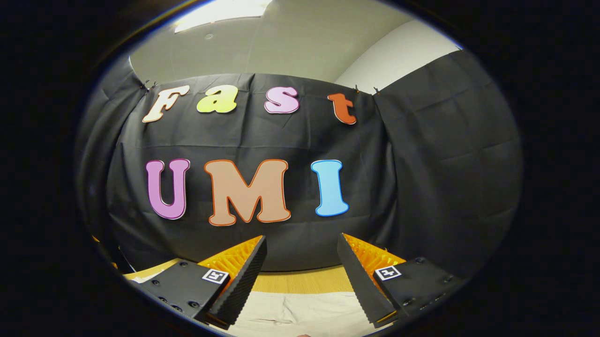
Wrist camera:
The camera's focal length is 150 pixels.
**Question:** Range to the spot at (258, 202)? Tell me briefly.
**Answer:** About 58.1cm.

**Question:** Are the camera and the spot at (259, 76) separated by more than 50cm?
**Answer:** Yes

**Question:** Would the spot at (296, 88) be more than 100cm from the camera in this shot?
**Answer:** No

